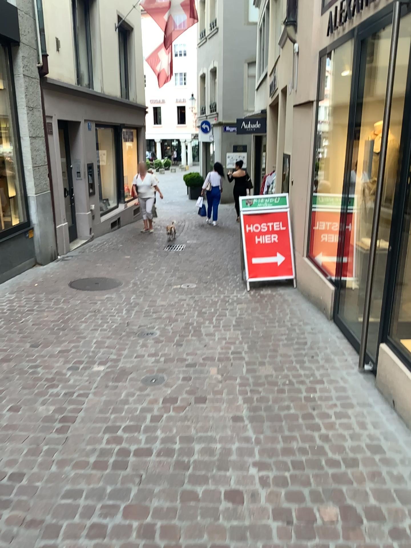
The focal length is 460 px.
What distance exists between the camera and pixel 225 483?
2.25m

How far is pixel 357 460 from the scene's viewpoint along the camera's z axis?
94.5 inches

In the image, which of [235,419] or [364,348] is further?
[364,348]

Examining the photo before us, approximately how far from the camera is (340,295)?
4270 mm

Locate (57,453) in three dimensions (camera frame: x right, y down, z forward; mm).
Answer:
(-805, 1019, 2508)

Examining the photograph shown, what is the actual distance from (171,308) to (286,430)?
242 cm

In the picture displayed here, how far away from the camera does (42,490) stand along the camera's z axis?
2230 mm

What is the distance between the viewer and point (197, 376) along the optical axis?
3.37 m

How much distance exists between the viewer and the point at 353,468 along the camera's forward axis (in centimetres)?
234

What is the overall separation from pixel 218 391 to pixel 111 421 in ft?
2.46

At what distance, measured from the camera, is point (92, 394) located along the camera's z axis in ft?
10.4

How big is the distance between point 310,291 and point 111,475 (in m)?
3.18

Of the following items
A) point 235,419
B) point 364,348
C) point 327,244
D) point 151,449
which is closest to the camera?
point 151,449

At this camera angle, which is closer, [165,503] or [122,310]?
[165,503]

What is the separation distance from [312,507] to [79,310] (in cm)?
338

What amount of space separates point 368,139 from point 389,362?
1.50m

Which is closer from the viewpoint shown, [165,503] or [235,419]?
[165,503]

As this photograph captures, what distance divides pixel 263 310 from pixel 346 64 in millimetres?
2393

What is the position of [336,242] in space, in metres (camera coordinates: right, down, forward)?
(1.20, -0.24, 4.19)

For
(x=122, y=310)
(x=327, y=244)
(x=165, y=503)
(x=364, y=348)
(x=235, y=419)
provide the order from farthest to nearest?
(x=122, y=310) → (x=327, y=244) → (x=364, y=348) → (x=235, y=419) → (x=165, y=503)

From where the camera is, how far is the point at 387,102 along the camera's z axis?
113 inches

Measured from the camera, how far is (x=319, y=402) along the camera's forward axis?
2953 millimetres

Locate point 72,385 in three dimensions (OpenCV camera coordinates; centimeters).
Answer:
(-95, 84, 328)
